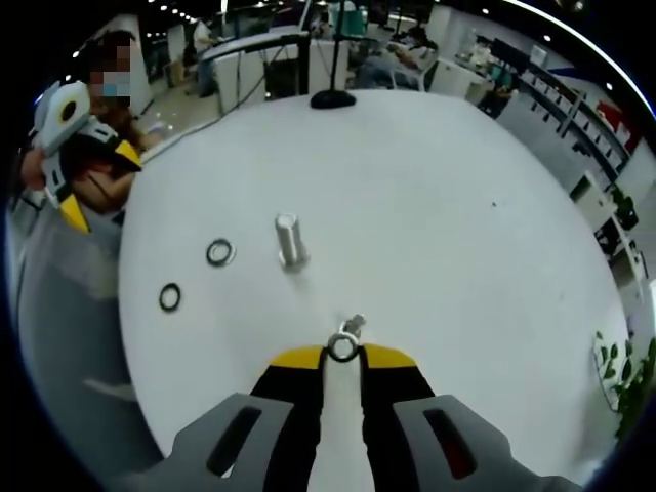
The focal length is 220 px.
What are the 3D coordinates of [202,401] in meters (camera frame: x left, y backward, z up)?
(0.127, -0.141, -0.144)

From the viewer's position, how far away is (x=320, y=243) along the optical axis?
23.8 cm

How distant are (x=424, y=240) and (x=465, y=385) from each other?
7.05 inches

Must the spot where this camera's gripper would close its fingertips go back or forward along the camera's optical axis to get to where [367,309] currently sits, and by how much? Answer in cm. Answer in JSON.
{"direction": "forward", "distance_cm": 7.9}

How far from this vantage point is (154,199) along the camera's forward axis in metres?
0.26

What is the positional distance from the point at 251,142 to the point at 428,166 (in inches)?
12.36

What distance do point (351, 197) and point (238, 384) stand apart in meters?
0.25

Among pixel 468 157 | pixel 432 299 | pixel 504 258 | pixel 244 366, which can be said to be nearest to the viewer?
pixel 244 366

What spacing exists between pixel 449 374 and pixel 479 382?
0.149 ft

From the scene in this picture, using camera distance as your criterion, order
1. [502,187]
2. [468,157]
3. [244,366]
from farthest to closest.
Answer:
[468,157], [502,187], [244,366]

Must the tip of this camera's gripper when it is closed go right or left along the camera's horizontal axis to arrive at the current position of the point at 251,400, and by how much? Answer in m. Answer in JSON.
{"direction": "left", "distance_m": 0.031}

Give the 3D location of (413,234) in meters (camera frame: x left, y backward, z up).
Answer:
(-0.096, -0.254, 0.020)

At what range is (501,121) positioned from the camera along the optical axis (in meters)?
0.59

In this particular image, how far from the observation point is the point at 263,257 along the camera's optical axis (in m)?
0.22

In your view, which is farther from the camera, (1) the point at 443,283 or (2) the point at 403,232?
(2) the point at 403,232

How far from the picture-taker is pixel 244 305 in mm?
196

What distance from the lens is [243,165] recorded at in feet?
0.98

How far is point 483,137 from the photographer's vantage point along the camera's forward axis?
0.46 m

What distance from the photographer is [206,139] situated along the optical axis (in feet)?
1.12

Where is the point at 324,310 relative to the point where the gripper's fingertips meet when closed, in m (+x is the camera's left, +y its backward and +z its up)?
(0.014, -0.076, 0.005)

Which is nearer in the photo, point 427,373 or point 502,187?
point 427,373

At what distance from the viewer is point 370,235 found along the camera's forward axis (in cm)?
24.9

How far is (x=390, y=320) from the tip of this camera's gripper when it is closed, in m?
0.09

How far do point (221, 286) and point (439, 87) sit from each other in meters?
3.33

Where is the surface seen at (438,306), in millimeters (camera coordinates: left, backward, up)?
(-110, -209, -60)

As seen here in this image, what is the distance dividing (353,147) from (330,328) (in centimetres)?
28.9
